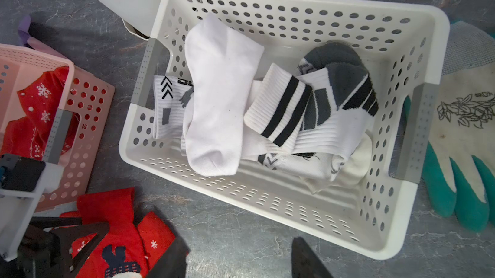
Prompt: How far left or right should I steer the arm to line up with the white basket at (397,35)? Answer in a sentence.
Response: I need to move sideways to line up with the white basket at (397,35), and the move is 162 mm to the right.

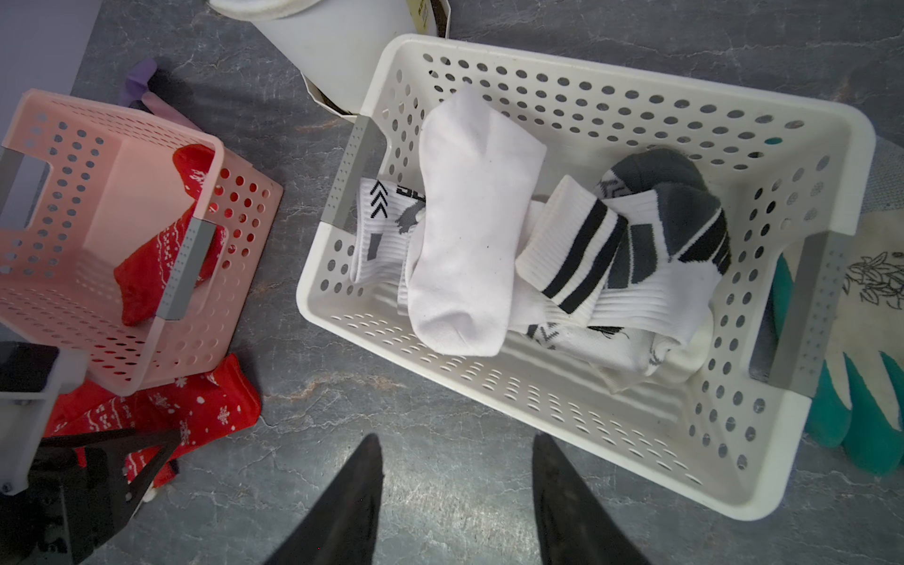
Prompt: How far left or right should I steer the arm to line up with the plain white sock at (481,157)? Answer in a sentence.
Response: I need to move sideways to line up with the plain white sock at (481,157), and the move is 17 mm to the right.

